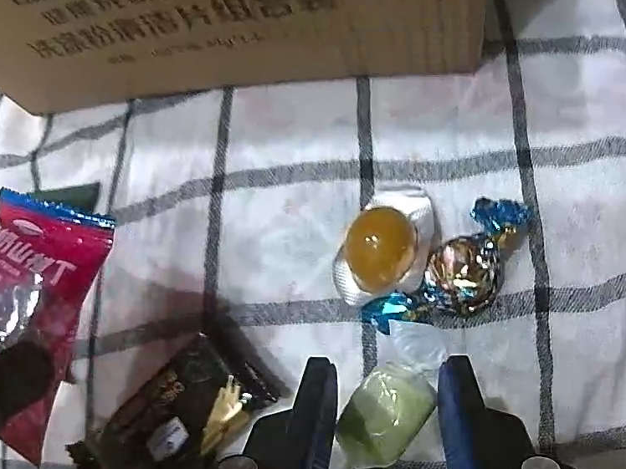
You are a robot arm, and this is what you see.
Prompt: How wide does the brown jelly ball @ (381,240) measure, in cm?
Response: Around 2.4 cm.

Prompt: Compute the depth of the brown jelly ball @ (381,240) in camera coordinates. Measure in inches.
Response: Around 6.7 in.

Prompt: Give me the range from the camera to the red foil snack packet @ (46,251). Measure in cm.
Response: Around 12.7 cm.

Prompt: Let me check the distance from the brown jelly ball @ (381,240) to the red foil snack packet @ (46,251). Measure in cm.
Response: Around 10.6 cm.

